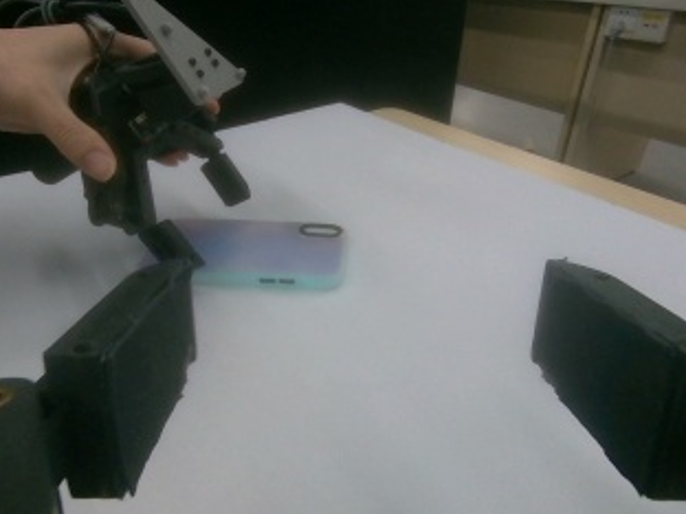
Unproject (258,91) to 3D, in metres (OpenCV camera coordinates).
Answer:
(-0.248, -0.485, 1.383)

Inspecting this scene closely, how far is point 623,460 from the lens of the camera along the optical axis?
0.258ft

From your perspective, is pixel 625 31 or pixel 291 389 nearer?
pixel 291 389

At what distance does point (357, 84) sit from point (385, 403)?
1.483m

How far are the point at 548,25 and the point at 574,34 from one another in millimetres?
100

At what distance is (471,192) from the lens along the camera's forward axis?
443mm

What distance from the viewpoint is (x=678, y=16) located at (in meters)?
1.344

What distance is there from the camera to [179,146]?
0.329 metres

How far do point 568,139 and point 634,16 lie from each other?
42.0 centimetres

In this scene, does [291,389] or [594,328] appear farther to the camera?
[291,389]

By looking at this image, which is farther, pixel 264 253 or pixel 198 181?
pixel 198 181

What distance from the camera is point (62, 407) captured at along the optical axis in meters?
0.063

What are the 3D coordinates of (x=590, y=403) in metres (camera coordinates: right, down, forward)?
(0.044, 0.026, 0.086)

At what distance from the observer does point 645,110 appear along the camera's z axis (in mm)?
1502

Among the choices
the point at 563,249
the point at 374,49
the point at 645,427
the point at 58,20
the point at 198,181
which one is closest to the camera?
the point at 645,427

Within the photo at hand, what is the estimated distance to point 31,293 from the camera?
31.6cm

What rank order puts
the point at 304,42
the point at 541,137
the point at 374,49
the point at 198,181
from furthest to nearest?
the point at 541,137, the point at 374,49, the point at 304,42, the point at 198,181

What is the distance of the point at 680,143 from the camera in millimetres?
1462

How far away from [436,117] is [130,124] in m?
1.396

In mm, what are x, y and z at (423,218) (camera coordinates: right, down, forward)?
(66, -32, 401)

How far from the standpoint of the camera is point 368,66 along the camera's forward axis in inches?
61.63

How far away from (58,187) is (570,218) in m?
0.467
